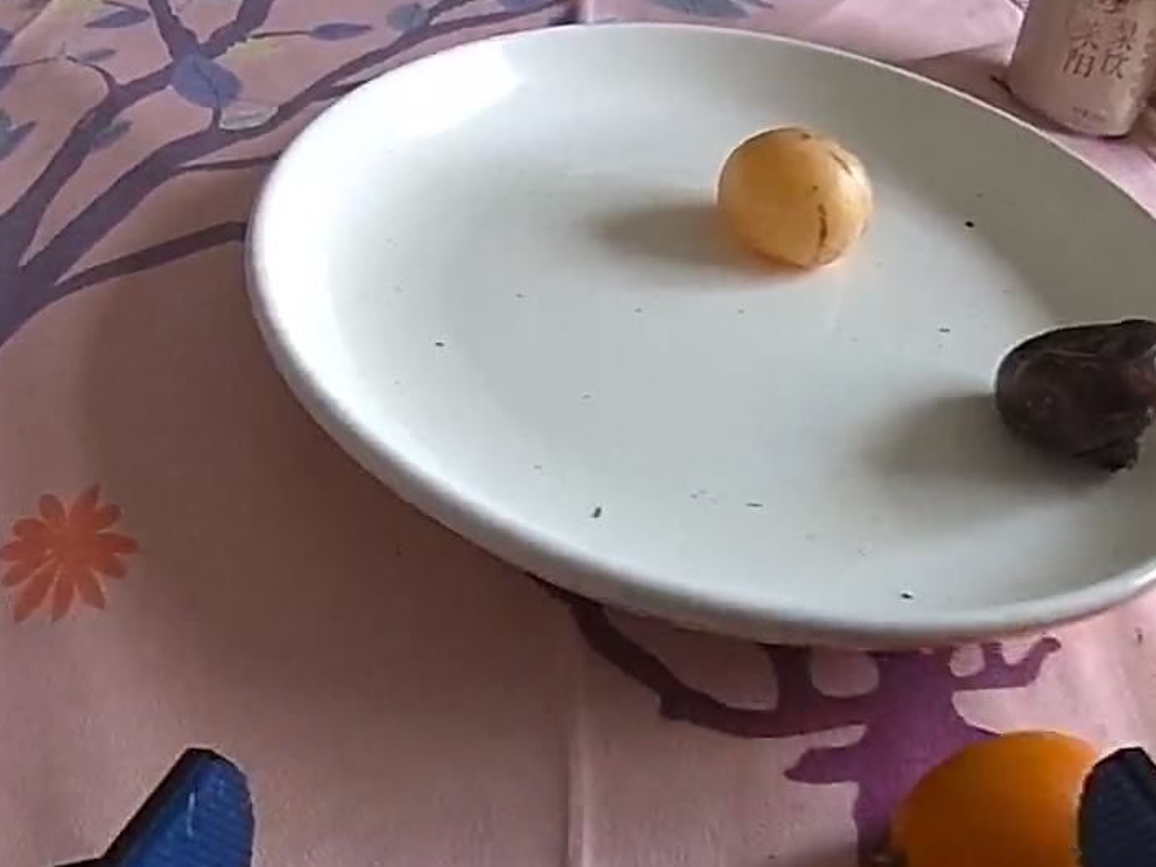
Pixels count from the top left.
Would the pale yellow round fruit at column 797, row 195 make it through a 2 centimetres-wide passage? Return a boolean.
false
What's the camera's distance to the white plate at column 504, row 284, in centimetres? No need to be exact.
25 centimetres
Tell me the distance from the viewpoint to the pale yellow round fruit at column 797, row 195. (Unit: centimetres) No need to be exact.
26 centimetres
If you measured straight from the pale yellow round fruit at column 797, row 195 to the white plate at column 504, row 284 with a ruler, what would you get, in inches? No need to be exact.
3 inches
